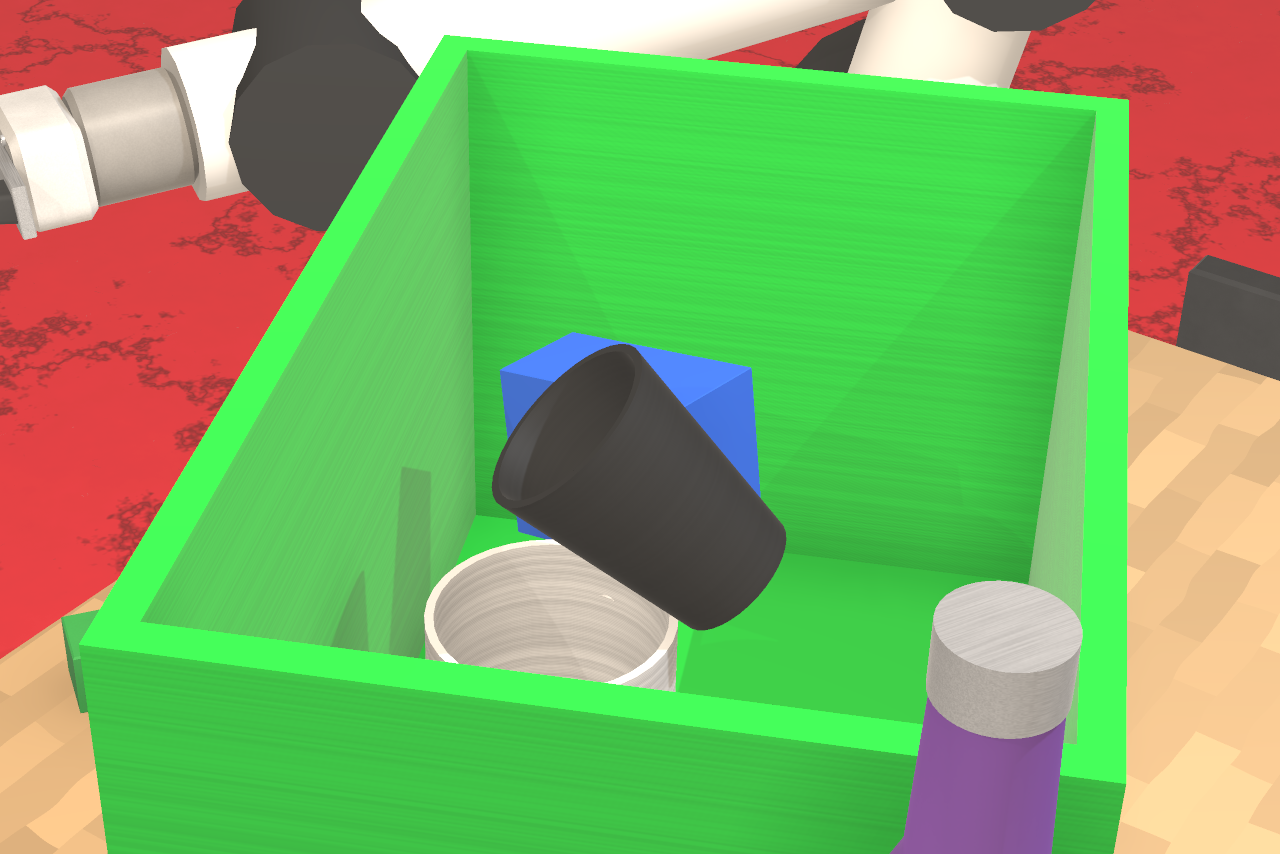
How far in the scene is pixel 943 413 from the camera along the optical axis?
943mm

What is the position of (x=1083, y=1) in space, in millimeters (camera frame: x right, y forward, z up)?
(187, 993, 180)

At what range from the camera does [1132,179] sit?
3.058 m

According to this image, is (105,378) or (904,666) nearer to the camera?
(904,666)

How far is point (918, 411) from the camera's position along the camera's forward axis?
0.944m

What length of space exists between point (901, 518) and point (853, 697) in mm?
92

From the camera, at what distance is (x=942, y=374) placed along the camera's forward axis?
933 millimetres

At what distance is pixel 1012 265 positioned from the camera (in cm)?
90.1

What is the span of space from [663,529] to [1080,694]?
7.05 inches

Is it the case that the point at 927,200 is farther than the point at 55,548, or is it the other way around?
the point at 55,548

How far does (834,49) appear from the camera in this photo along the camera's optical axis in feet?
3.556

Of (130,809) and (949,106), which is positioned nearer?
(130,809)

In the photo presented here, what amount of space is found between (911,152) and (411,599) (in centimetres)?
25.6

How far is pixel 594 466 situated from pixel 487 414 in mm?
278

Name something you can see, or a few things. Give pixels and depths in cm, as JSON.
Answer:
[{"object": "cup", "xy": [640, 490], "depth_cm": 71.7}]

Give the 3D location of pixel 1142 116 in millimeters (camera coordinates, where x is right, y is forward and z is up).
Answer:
(688, 3215, 425)

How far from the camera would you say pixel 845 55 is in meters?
1.075

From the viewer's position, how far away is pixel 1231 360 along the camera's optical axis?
2.221 meters
